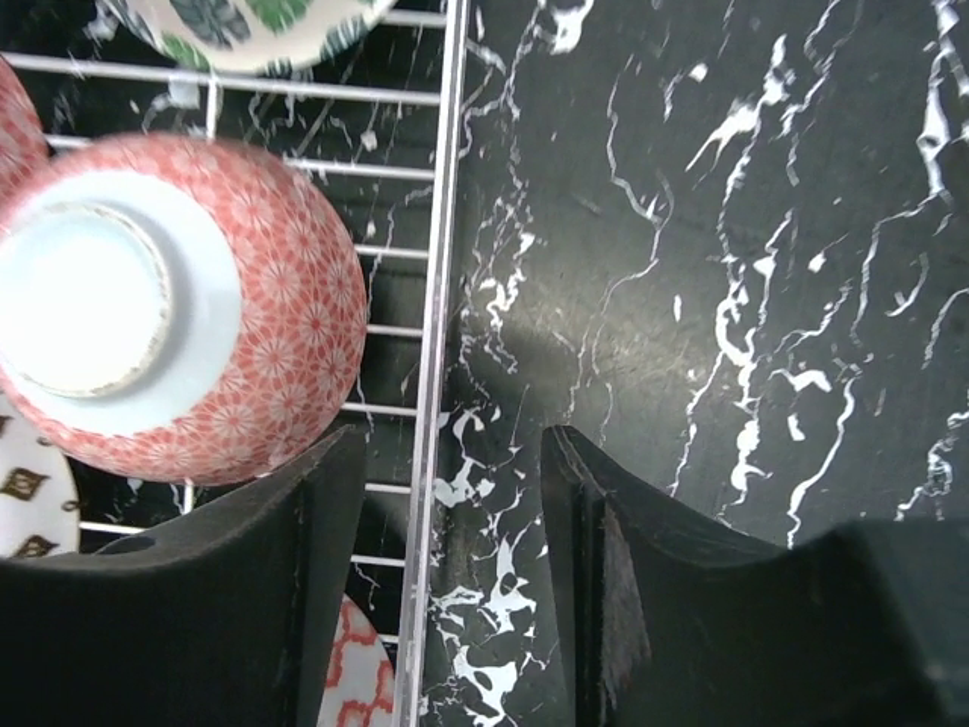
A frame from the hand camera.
The leaf-patterned bowl at 236,37 would end up on which side, left or right, if the picture were turned through 360°? left
Moving the leaf-patterned bowl at 236,37 away from the photo's centre by pulling: which side is the puller on, right or left? left
